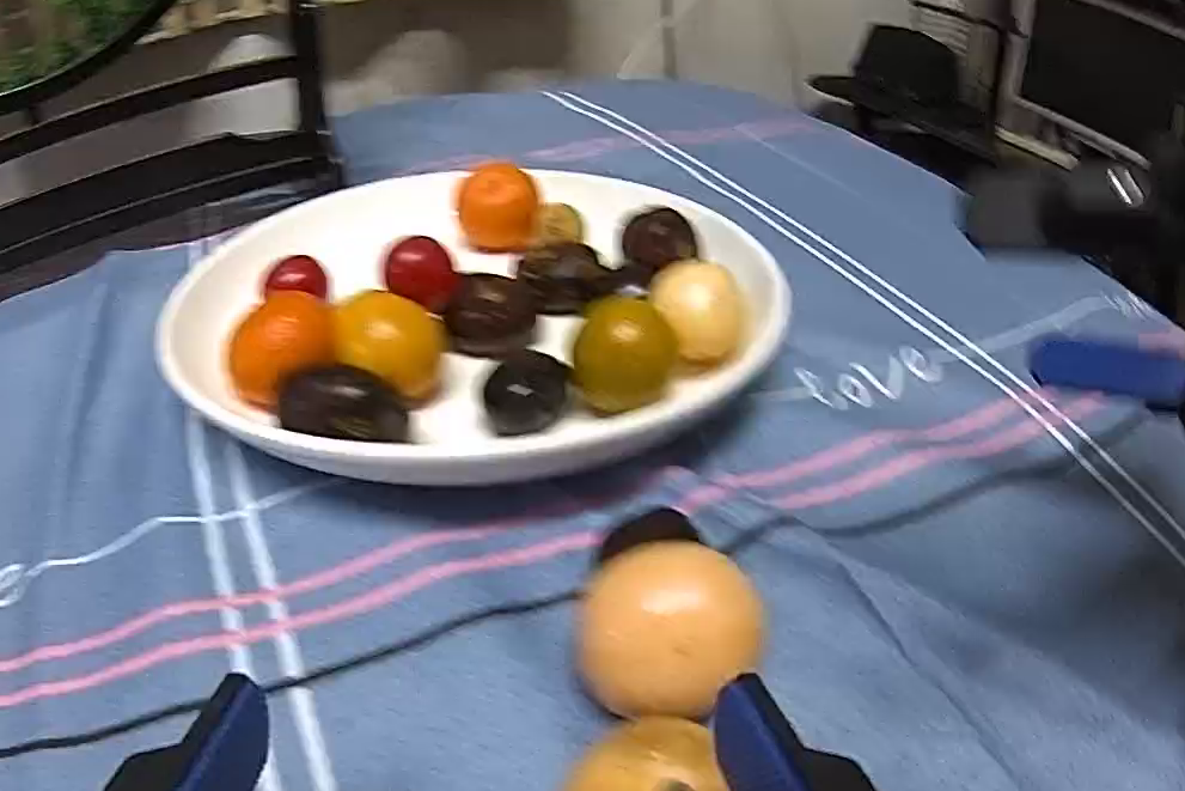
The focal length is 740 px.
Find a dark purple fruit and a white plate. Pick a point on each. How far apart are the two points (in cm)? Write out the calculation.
Dark purple fruit: at (524, 395), depth ≈ 23.3 cm
White plate: at (344, 227), depth ≈ 36.4 cm
Difference across the image ≈ 13.7 cm
Depth difference = 36.4 - 23.3 = 13.1 cm
Distance = √(difference across the image² + depth difference²) = √(13.7² + 13.1²) = 19.0 cm
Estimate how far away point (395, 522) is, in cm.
22.6
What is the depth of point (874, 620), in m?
0.18
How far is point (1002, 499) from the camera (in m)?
0.21
